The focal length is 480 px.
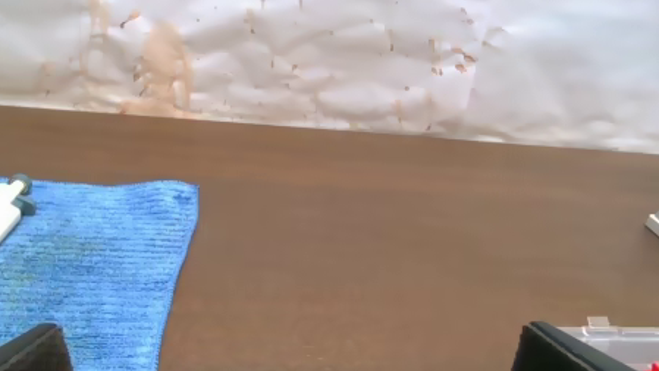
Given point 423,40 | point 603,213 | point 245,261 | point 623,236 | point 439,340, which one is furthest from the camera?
point 423,40

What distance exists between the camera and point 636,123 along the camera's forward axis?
67.7 centimetres

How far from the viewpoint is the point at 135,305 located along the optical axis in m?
0.310

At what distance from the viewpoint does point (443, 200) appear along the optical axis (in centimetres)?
50.2

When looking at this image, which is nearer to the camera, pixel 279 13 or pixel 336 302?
pixel 336 302

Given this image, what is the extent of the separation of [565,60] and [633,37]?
0.084 m

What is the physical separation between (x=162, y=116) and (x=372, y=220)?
30.7 cm

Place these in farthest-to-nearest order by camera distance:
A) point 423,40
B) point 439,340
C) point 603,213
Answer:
point 423,40
point 603,213
point 439,340

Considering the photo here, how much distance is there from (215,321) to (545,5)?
0.527 metres

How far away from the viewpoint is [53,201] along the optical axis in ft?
1.277

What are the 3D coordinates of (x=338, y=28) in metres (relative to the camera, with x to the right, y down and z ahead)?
(0.009, -0.186, 0.564)

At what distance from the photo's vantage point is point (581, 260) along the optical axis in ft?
1.469

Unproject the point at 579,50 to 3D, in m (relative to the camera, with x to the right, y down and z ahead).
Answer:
(0.307, -0.168, 0.618)

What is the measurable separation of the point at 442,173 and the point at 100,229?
366 millimetres

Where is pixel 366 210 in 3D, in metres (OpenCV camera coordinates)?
(0.034, 0.024, 0.462)

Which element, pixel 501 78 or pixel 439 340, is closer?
pixel 439 340

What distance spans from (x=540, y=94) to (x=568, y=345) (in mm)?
617

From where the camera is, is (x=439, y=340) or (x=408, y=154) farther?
(x=408, y=154)

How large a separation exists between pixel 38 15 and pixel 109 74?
98mm

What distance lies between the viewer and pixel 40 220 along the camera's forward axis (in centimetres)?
36.6

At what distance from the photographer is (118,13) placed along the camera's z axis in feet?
1.706

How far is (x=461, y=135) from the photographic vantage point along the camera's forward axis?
649mm

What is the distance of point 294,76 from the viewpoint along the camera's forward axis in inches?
22.94
